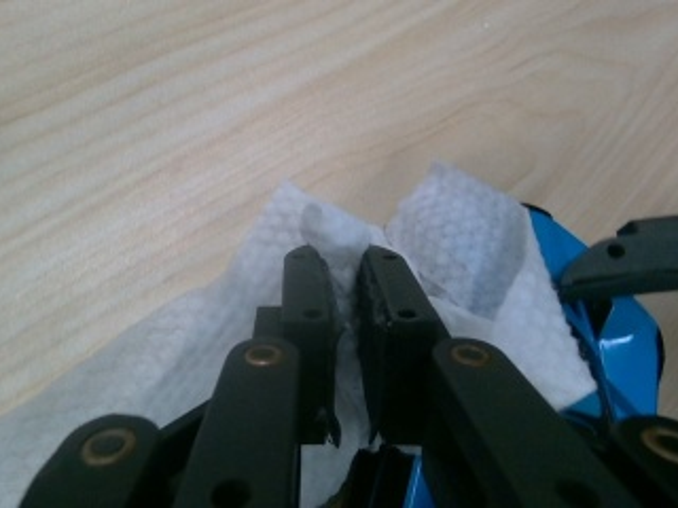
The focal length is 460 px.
<question>How far apart, point to point, are the spot at x=162, y=153 and the white wipe at x=465, y=238? Answer in centimeters. Tell me briefly.</question>
<answer>Close to 7.5 centimeters.</answer>
<question>Kindly provide the distance between the spot at x=87, y=303 and the spot at x=272, y=434. Answer in centimeters. Answer in a sentence.</question>
<answer>My estimate is 6.6 centimeters.</answer>
<question>Please tell me whether the spot at x=272, y=434 or the white wipe at x=465, y=238 is farther from the camera. Answer in a sentence.</question>
<answer>The white wipe at x=465, y=238 lies farther out.</answer>
<question>Depth estimate for the spot at x=549, y=70, please. Answer in centimeters. Answer in a sentence.</question>
<answer>The camera is 16.8 centimeters from the spot at x=549, y=70.</answer>
<question>Which is farther from the spot the photo was taken from, the spot at x=431, y=83 or the spot at x=81, y=187? Answer in a sentence.</question>
<answer>The spot at x=431, y=83 is the more distant one.</answer>
